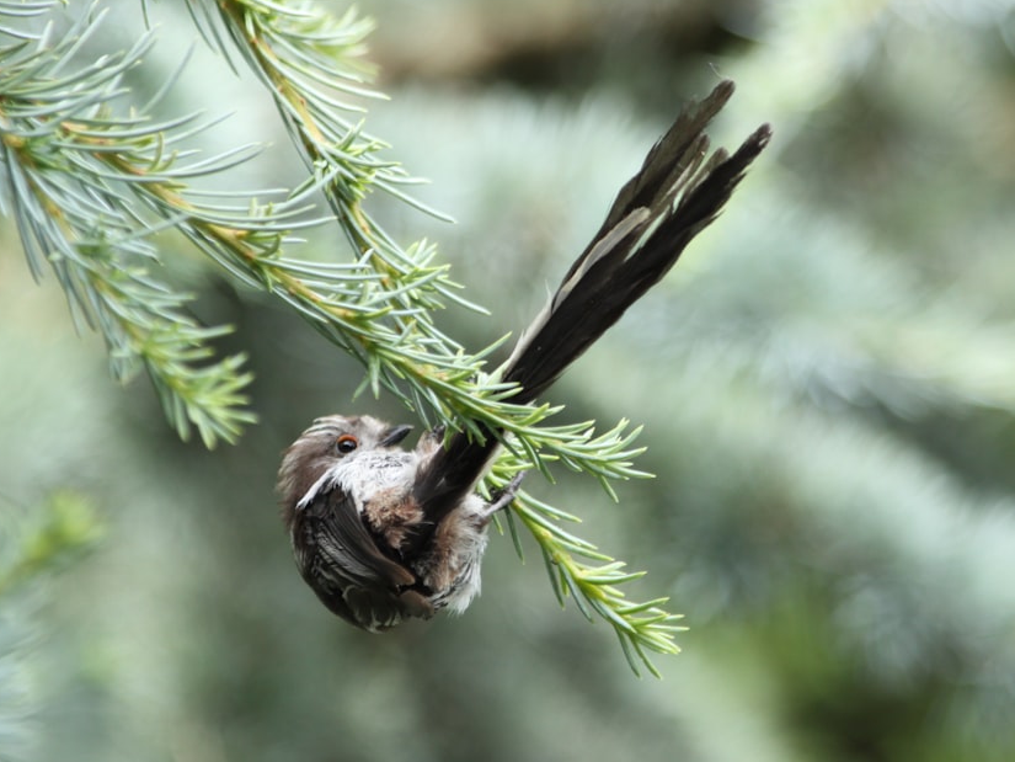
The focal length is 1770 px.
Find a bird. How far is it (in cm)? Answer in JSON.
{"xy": [428, 490], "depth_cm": 27.2}
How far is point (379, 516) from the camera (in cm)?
28.5
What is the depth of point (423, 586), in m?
0.286
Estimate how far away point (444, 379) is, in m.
0.231
